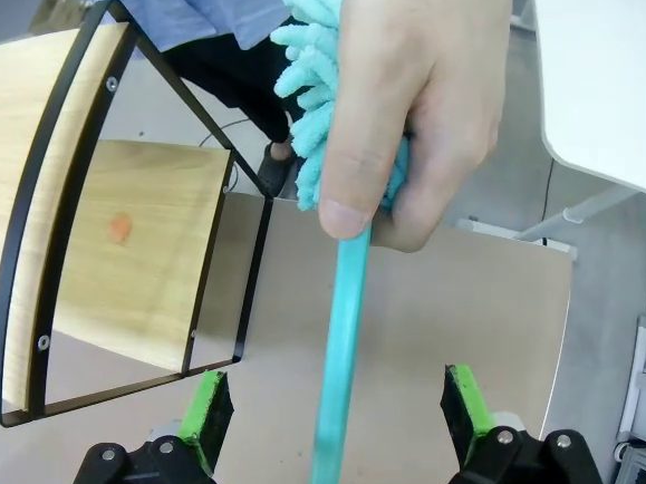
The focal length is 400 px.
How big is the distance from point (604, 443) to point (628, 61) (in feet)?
4.473

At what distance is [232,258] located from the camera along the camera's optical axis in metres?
0.491

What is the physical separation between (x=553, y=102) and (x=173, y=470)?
61.3cm

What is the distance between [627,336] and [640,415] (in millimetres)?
320

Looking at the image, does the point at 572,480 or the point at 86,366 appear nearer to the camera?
the point at 572,480

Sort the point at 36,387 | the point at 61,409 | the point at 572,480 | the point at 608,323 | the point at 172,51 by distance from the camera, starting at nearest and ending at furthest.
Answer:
the point at 572,480 → the point at 36,387 → the point at 61,409 → the point at 172,51 → the point at 608,323

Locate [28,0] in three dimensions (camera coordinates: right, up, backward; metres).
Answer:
(-1.919, 1.625, -1.778)

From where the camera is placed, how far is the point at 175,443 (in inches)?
3.66

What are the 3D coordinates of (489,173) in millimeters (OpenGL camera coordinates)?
(601, 250, -1358)

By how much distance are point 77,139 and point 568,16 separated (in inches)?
28.73

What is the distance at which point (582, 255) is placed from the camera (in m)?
1.267

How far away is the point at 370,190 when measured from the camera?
0.125 meters

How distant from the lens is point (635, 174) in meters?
0.464

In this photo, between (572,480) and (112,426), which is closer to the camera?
(572,480)

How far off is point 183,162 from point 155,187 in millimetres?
35

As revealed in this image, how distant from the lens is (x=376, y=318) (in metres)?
0.463

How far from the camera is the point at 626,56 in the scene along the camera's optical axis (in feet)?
1.632

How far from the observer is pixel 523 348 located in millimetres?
439

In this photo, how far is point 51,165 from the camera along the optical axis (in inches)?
6.08

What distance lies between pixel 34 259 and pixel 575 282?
1527 millimetres

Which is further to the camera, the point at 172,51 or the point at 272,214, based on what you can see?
the point at 172,51

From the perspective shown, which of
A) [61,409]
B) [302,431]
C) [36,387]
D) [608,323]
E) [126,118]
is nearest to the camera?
[36,387]

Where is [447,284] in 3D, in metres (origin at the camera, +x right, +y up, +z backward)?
(0.149, -0.050, -0.462)
